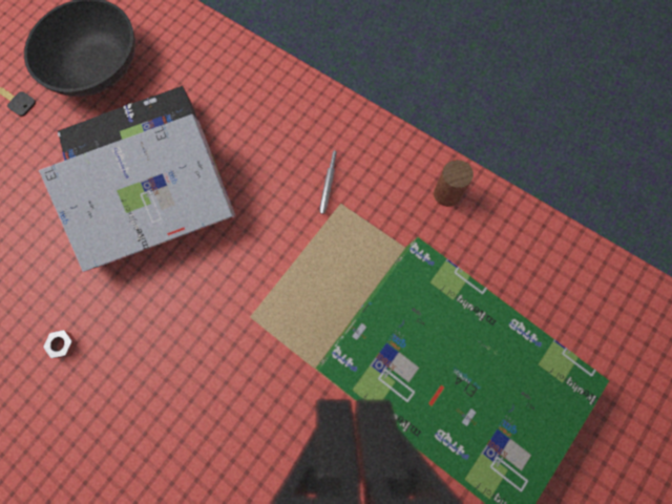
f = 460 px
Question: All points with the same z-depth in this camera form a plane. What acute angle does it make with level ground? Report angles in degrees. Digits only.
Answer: 17

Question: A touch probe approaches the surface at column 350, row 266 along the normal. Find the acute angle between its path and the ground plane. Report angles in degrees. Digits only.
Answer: 90

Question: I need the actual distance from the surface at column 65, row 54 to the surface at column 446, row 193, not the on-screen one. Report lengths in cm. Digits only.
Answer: 39

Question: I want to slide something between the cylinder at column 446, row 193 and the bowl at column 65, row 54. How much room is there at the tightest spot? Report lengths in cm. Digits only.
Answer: 30

